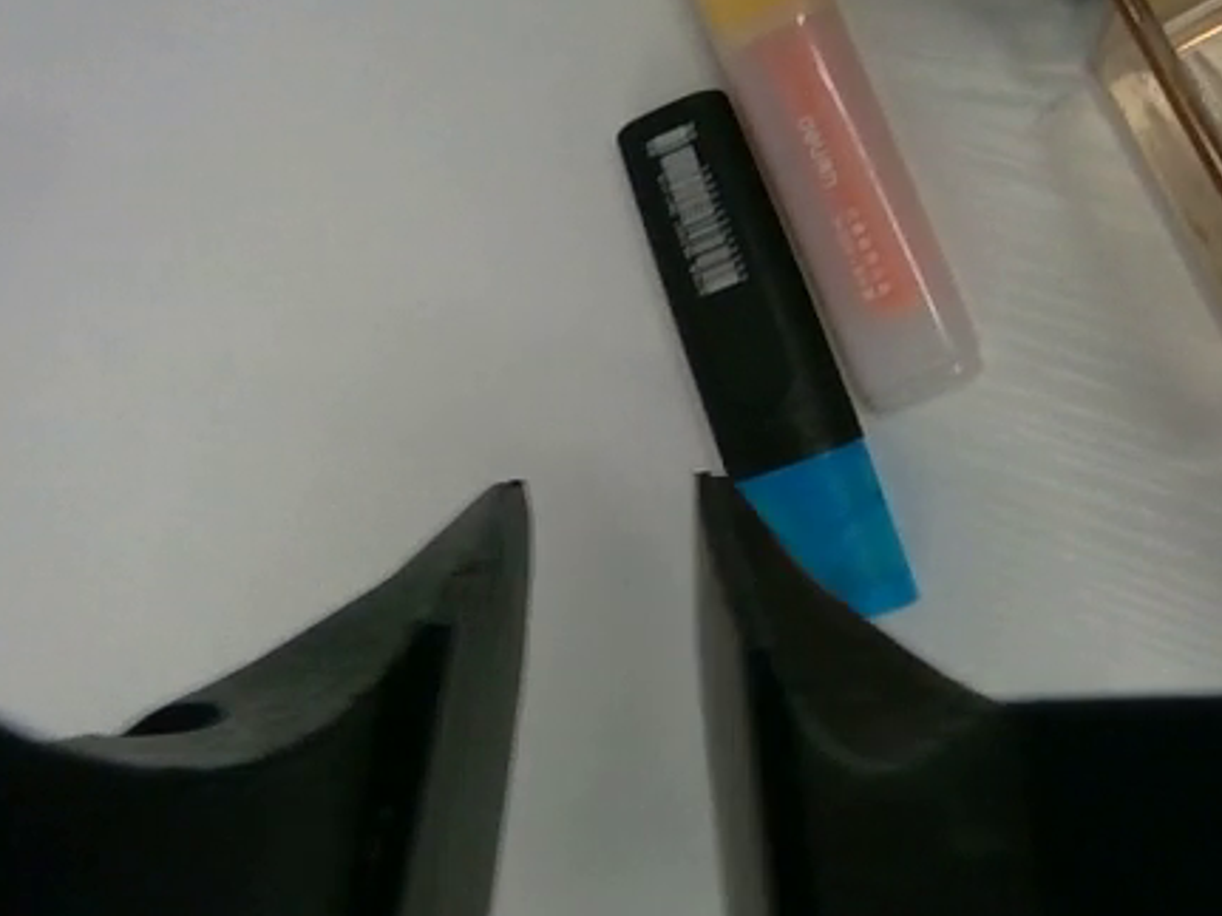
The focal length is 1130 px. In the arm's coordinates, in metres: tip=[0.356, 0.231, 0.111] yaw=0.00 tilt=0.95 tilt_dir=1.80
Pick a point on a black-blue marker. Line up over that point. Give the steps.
Black-blue marker: pixel (764, 367)
Going straight down, the gripper lands at: (749, 468)
Offset right in the image ≈ 0.007 m
Offset up in the image ≈ 0.020 m
Image right, in the arm's axes = (cos(yaw), sin(yaw)) = (cos(0.00), sin(0.00)) = (1.000, 0.000)
Image up, in the arm's axes = (-sin(yaw), cos(yaw)) = (0.000, 1.000)
Move = offset right × image right + offset up × image up = 0.007 × (1.000, 0.000) + 0.020 × (0.000, 1.000) = (0.007, 0.020) m
New position = tip + move = (0.356, 0.231) + (0.007, 0.020) = (0.363, 0.251) m
Distance to move = √(0.007² + 0.020²) = 0.021 m
Already lined up (within 0.02 m)? 0.021 ≥ 0.02, so no
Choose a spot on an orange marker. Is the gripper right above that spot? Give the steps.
Orange marker: pixel (829, 126)
Going straight down, the gripper lands at: (749, 468)
Offset right in the image ≈ 0.021 m
Offset up in the image ≈ 0.063 m
Image right, in the arm's axes = (cos(yaw), sin(yaw)) = (cos(0.00), sin(0.00)) = (1.000, 0.000)
Image up, in the arm's axes = (-sin(yaw), cos(yaw)) = (0.000, 1.000)
Move = offset right × image right + offset up × image up = 0.021 × (1.000, 0.000) + 0.063 × (0.000, 1.000) = (0.021, 0.063) m
New position = tip + move = (0.356, 0.231) + (0.021, 0.063) = (0.377, 0.294) m
Distance to move = √(0.021² + 0.063²) = 0.066 m
Lined up (within 0.02 m)? 0.066 ≥ 0.02, so no
